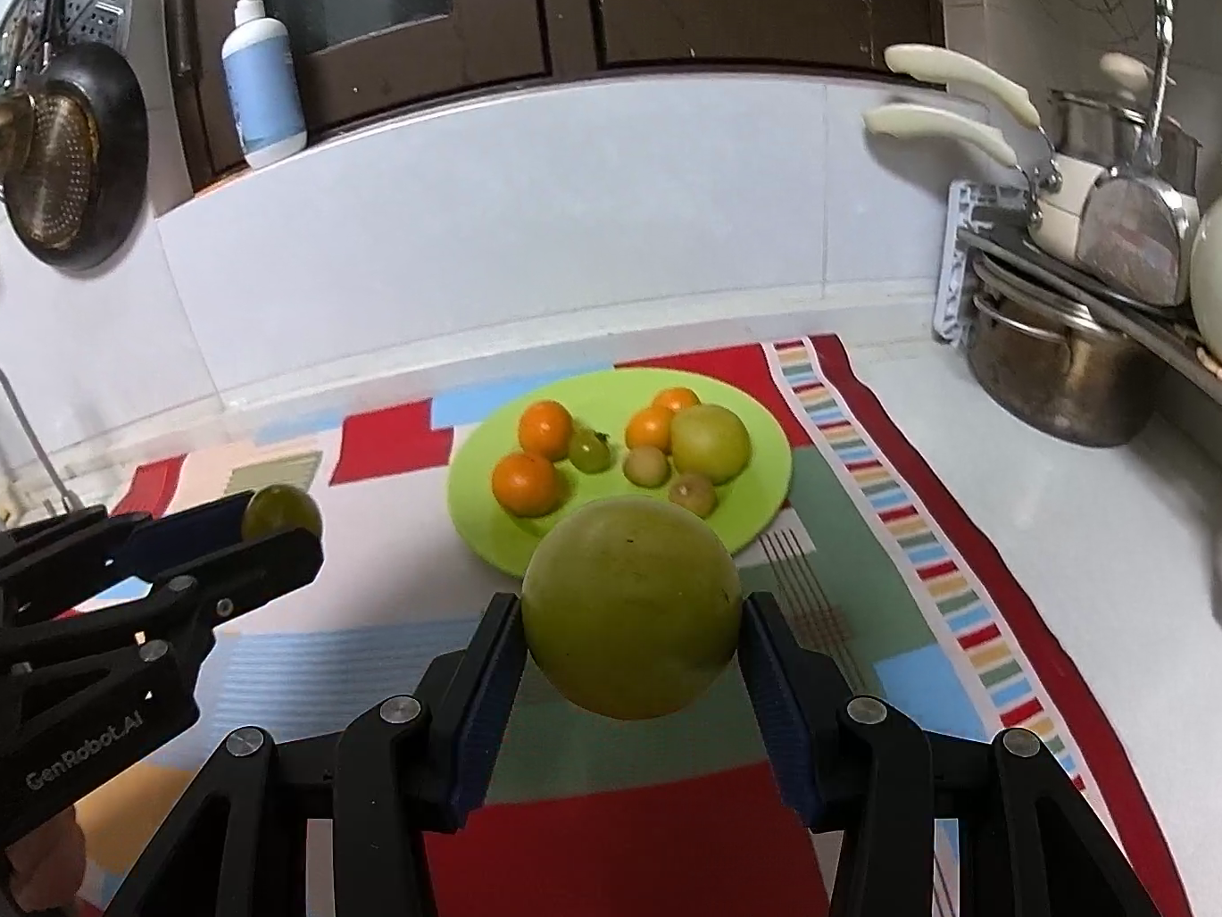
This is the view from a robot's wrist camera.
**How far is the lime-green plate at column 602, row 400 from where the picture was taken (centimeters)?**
42.1 centimeters

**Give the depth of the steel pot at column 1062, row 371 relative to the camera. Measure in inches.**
12.6 inches

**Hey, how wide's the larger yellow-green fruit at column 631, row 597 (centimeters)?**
4.4 centimeters

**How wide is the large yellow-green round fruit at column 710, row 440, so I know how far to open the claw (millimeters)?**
48 millimeters

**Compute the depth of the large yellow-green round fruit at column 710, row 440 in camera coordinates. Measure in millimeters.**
320 millimeters

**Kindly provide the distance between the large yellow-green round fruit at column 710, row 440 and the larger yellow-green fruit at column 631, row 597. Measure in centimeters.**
23.0 centimeters

